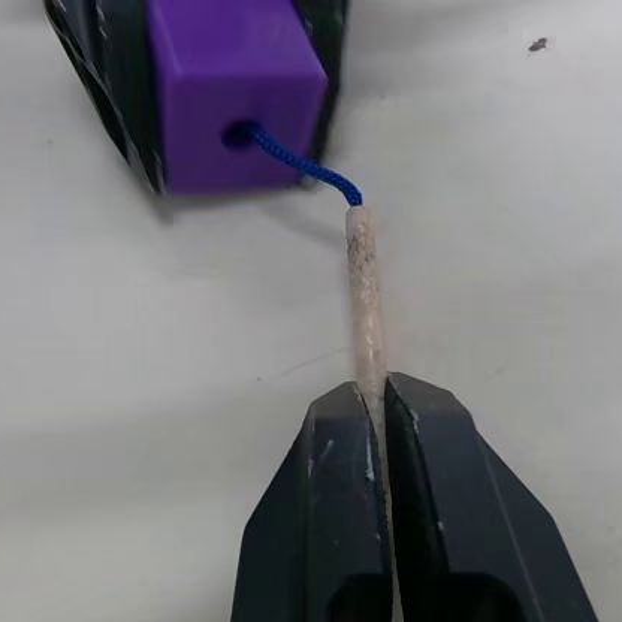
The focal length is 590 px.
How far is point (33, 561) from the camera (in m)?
0.090
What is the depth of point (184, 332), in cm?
11.1
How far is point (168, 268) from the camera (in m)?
0.118
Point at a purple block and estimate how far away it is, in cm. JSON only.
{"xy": [235, 60], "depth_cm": 10.3}
